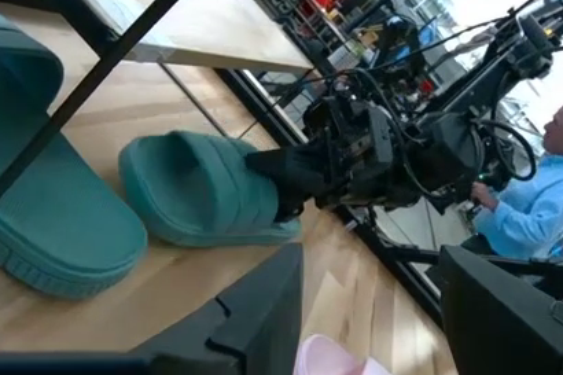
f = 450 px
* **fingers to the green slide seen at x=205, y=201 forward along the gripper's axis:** 21.3cm
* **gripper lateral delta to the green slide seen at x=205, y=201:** 11.1cm to the left
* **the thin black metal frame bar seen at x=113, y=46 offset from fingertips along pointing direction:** 8.4cm
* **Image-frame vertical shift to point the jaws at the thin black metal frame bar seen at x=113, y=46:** up
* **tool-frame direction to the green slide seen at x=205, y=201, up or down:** down
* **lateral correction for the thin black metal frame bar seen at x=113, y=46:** left
